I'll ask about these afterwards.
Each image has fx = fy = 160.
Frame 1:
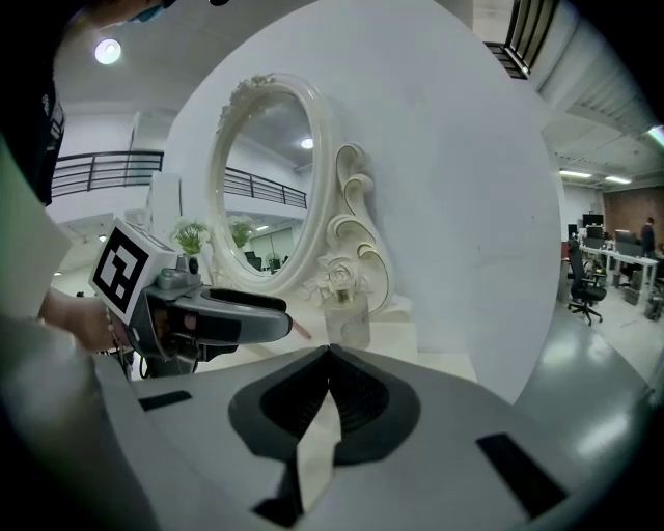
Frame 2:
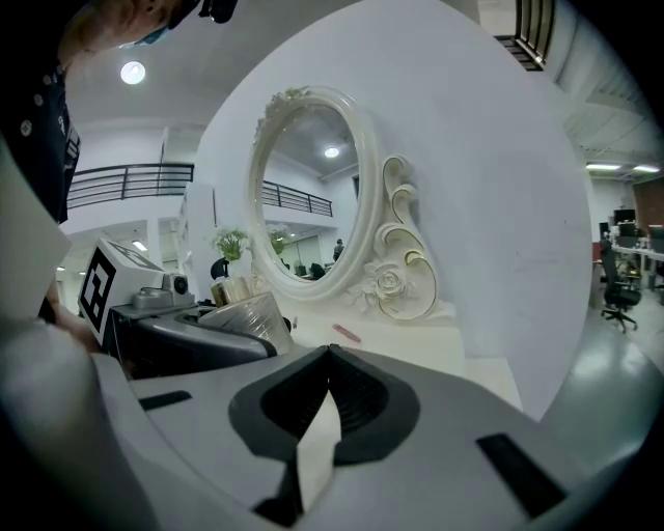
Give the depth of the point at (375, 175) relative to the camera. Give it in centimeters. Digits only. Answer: 26.3
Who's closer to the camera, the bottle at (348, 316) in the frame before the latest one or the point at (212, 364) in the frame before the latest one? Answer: bottle at (348, 316) in the frame before the latest one
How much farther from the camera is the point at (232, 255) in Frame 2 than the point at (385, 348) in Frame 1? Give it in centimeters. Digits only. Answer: 31.4
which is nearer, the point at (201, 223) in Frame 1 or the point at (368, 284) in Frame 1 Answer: point at (368, 284) in Frame 1
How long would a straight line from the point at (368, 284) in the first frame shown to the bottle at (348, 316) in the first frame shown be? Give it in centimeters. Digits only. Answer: 9.3
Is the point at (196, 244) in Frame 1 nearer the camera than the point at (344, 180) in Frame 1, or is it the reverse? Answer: point at (344, 180) in Frame 1
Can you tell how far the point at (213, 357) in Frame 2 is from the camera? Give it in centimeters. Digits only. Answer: 6.7
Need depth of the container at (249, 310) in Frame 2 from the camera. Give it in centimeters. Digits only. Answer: 10.4
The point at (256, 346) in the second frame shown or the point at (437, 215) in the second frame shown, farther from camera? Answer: point at (437, 215) in the second frame shown
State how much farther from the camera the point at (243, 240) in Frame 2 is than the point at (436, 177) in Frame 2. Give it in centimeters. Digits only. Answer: 29.5
